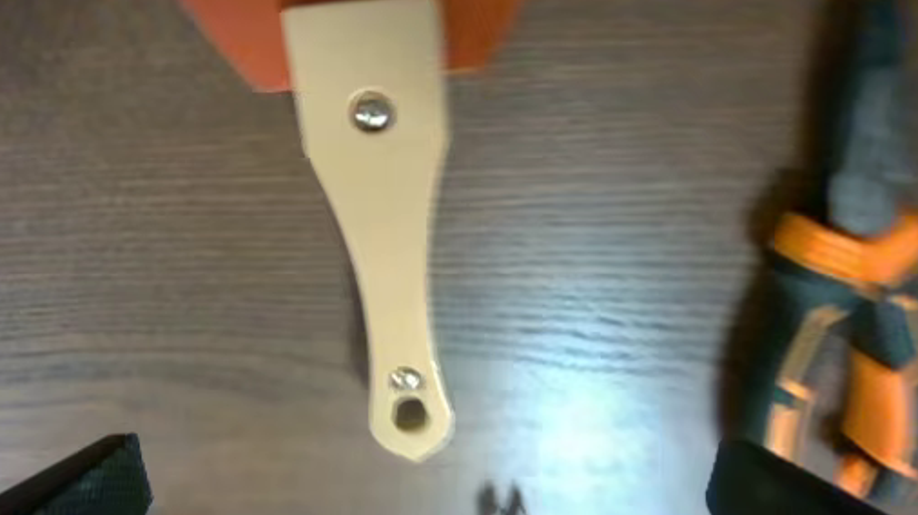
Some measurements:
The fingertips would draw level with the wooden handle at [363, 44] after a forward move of 66 millimetres.
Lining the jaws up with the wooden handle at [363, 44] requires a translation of 13 millimetres left and 58 millimetres up.
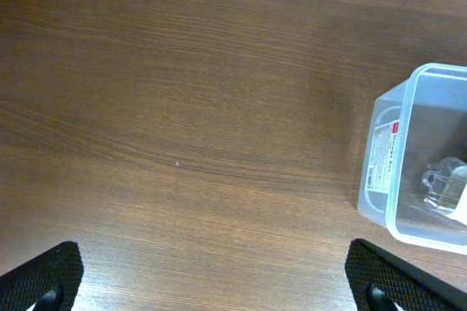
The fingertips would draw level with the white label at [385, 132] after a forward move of 230 millimetres.
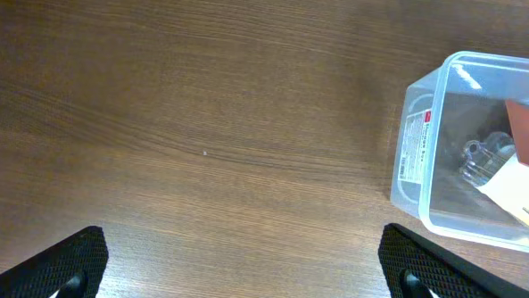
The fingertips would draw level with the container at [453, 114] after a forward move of 286 millimetres.
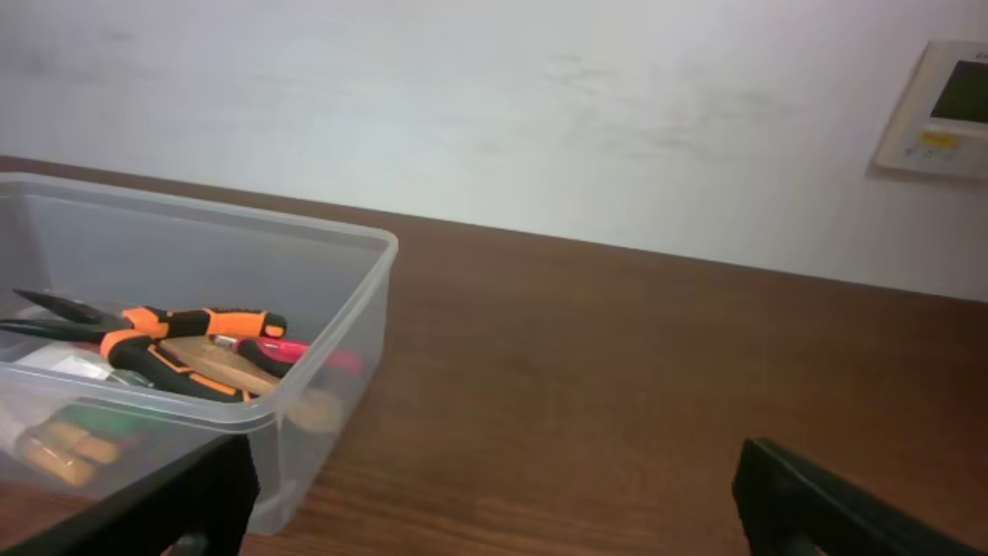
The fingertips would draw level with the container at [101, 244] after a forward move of 291 millimetres.
